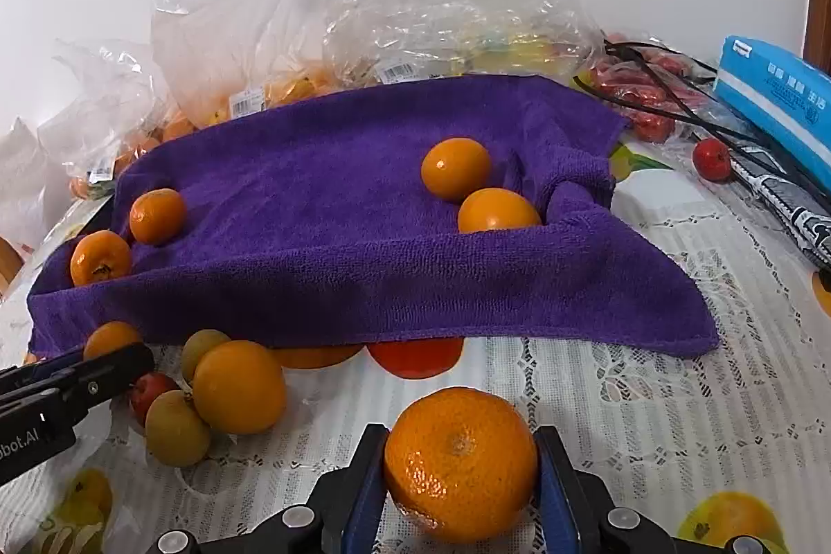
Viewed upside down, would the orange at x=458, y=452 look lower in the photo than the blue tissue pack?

no

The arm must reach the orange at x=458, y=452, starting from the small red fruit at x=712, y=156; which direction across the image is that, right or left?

left

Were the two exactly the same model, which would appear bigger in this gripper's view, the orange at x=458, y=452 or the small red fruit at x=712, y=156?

the orange

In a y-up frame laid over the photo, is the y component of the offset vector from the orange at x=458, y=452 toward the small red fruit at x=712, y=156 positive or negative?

positive

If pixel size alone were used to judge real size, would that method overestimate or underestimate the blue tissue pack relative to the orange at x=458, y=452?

underestimate

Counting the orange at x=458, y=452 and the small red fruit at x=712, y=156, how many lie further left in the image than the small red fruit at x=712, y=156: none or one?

one

